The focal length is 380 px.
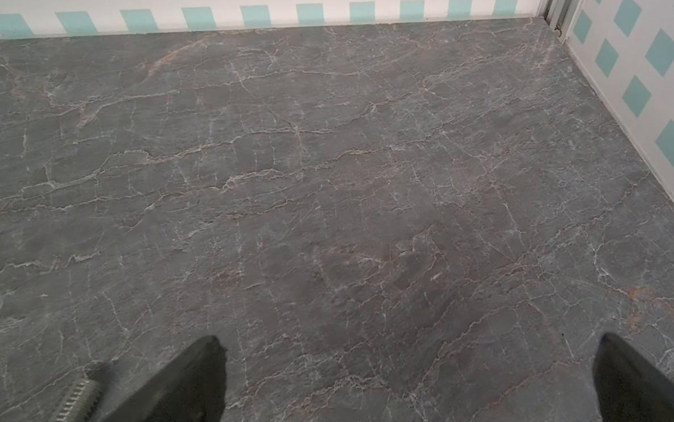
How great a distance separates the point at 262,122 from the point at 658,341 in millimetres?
312

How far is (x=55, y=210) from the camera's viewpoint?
0.977ft

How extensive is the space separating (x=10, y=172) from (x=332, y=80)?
24.0cm

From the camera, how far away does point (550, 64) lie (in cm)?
34.3

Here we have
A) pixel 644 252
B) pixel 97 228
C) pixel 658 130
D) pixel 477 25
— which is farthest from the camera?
pixel 477 25

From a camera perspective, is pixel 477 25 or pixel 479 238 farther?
pixel 477 25

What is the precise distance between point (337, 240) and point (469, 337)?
100mm

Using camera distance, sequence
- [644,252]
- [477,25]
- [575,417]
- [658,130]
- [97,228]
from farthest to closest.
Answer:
[477,25] → [658,130] → [97,228] → [644,252] → [575,417]

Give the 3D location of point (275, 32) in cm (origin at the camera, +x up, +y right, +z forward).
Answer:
(17.5, -6.2, 39.5)

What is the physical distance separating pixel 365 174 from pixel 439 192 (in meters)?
0.057

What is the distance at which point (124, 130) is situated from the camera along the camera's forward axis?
33.3 cm

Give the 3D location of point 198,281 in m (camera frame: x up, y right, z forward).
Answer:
(-0.037, -0.080, 0.262)

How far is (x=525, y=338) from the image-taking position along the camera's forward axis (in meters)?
0.222

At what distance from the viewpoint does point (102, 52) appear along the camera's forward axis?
389 mm

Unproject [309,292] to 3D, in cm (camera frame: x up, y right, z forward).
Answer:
(-4.4, -1.4, 25.0)

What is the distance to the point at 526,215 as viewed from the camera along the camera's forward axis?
0.261 metres

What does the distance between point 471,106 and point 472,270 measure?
5.80 inches

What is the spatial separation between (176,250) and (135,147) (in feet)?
0.327

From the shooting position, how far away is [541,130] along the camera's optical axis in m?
0.300

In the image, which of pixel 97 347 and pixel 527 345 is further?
pixel 97 347

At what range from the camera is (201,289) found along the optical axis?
0.258m

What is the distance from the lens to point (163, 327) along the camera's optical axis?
25.0 cm
